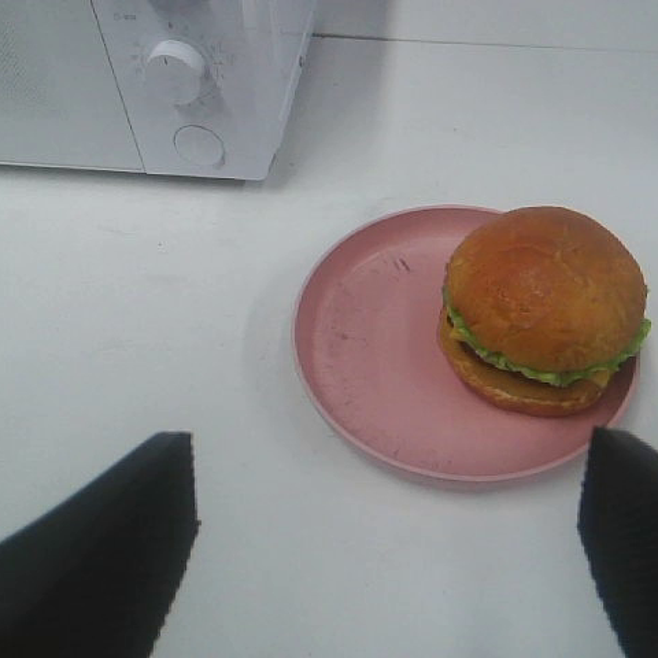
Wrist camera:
Depth of the shallow round pink plate @ (x=361, y=342) from the viewer (centimeters)? Just the number. 43.7
Depth of the burger @ (x=544, y=310) from the viewer (centimeters)? Just the number. 34.2
which way to nudge the arm for the shallow round pink plate @ (x=361, y=342), left or right left
How far do the fingertips need to slide left or right to match up with the burger @ (x=544, y=310) (centimeters)? Just the number. Positive means right. 8.3
